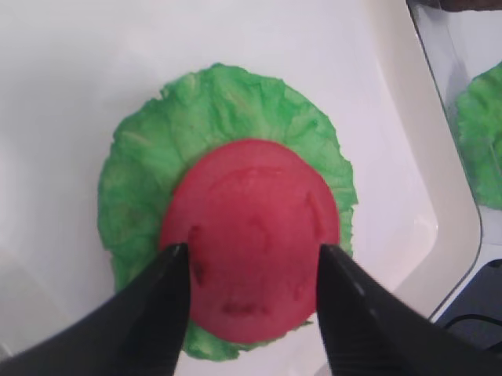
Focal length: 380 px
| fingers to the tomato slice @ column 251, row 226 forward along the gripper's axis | 1.3 cm |
